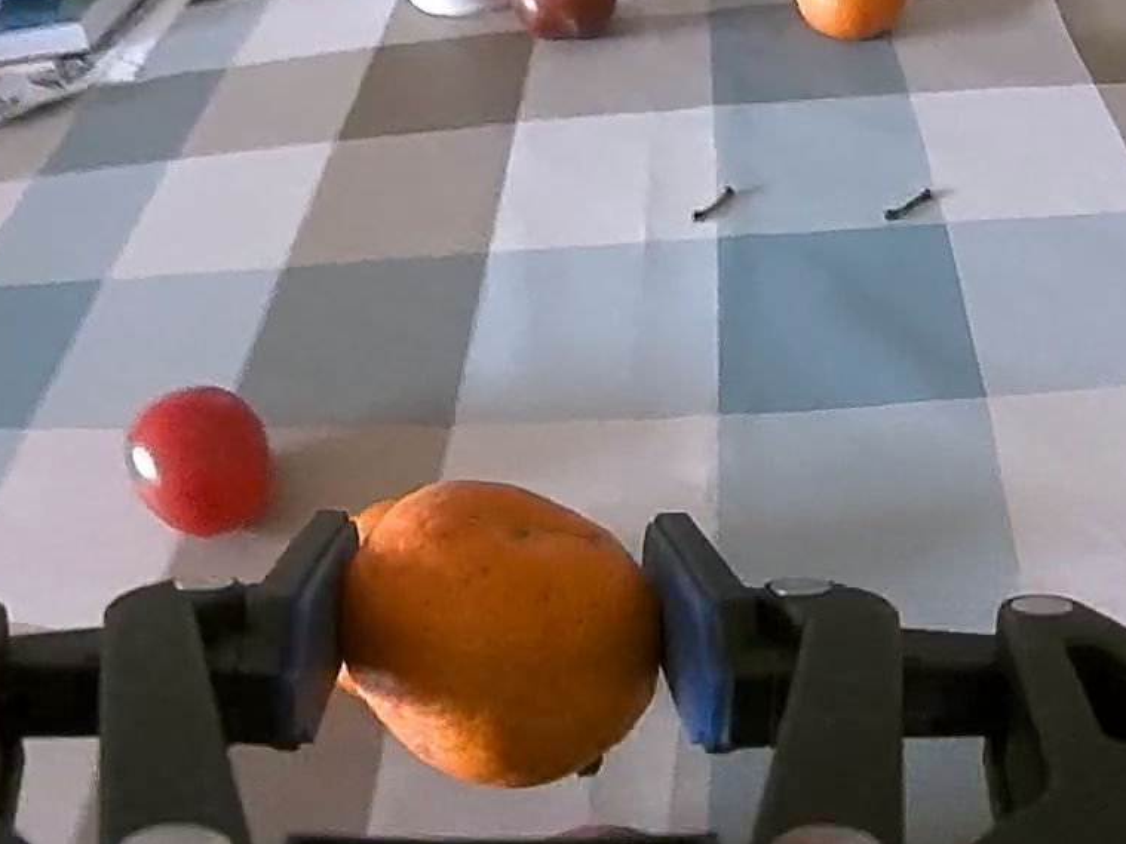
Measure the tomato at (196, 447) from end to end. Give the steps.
Physical span ≈ 3.5 cm
Edge pixels: (180, 391), (220, 532)
Apparent span = √((220 − 180)² + (532 − 391)²) = 147 px
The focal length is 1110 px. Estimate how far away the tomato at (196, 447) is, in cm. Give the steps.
Distance = focal length × physical span ÷ apparent span = 1110 × 3.5 ÷ 147 = 26.4 cm
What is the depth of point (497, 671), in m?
0.113
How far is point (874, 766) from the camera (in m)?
0.064
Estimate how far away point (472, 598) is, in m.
0.115
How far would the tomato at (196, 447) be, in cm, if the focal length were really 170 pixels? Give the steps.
Distance = focal length × physical span ÷ apparent span = 170 × 3.5 ÷ 147 = 4.0 cm
